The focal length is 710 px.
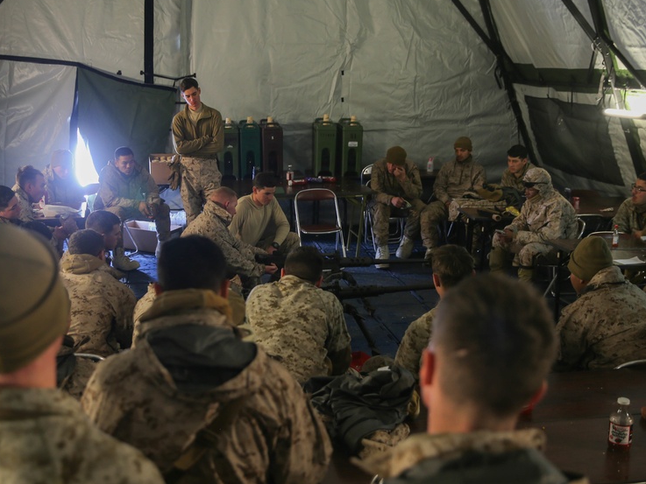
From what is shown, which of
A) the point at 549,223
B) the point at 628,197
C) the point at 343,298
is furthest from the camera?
the point at 628,197

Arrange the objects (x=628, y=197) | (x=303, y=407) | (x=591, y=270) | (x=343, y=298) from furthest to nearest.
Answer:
(x=628, y=197)
(x=343, y=298)
(x=591, y=270)
(x=303, y=407)

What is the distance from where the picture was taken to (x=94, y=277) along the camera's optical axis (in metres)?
3.89

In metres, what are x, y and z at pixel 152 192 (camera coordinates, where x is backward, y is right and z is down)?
(-7.57, -1.83, -0.53)

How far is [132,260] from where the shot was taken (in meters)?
7.33

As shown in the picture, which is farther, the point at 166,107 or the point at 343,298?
the point at 166,107

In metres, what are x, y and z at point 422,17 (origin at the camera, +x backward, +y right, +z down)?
(-8.93, 1.24, -2.80)

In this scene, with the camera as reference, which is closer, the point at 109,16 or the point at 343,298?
the point at 343,298

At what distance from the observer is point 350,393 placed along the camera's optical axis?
2.81m

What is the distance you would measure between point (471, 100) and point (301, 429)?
8058mm

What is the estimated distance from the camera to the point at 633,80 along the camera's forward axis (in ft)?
23.0

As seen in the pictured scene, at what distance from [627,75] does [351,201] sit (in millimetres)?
3159

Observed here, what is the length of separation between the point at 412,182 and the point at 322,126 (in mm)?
1361

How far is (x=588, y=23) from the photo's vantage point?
7.17 metres

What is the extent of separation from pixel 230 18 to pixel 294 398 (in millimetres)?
7400

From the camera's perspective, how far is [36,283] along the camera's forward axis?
1.22 m

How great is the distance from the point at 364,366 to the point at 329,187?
4.87m

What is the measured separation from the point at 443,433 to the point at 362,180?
7519 mm

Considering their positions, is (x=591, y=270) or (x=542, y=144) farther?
(x=542, y=144)

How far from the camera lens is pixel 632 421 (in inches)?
110

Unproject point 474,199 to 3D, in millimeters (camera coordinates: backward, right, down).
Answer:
(-7466, 1570, -445)

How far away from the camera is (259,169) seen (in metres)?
8.63

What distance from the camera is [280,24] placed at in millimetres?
8675
